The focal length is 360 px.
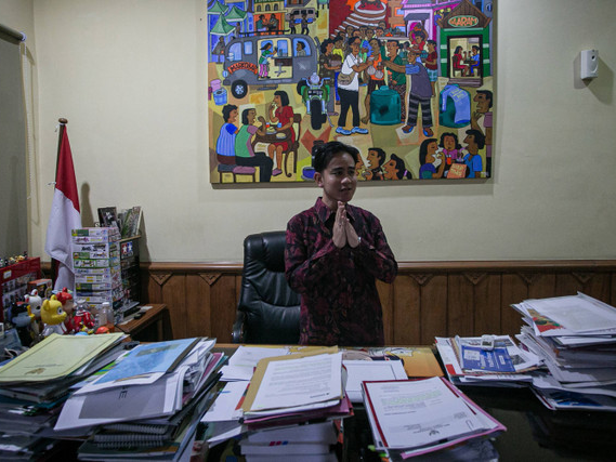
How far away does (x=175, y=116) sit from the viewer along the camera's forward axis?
2.39m

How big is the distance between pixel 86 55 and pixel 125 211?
109 cm

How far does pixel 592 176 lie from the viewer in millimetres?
2306

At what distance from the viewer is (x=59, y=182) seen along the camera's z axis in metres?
2.23

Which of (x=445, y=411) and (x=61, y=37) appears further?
(x=61, y=37)

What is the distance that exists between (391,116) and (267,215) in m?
1.00

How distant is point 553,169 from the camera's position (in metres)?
2.31

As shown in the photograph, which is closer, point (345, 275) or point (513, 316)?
point (345, 275)

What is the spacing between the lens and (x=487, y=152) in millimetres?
2281

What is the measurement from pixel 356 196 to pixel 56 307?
1.68m

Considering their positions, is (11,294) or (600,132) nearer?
(11,294)

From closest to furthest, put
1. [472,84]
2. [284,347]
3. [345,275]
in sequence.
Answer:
[284,347] → [345,275] → [472,84]

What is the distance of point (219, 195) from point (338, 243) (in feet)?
4.18

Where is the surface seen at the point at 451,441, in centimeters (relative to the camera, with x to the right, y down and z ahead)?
(26, 39, 68)

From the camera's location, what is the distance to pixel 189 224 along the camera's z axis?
2.44m

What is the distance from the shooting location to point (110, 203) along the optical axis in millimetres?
2461

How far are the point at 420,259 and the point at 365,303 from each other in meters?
0.95

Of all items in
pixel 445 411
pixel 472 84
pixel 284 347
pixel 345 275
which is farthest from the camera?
pixel 472 84

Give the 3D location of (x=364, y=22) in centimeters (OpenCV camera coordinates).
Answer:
(34, -129, 226)

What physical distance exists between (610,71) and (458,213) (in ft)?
4.01

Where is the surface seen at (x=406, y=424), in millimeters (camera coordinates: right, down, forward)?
(197, 389, 738)

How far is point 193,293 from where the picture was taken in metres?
2.42

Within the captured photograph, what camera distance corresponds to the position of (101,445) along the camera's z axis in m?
0.71
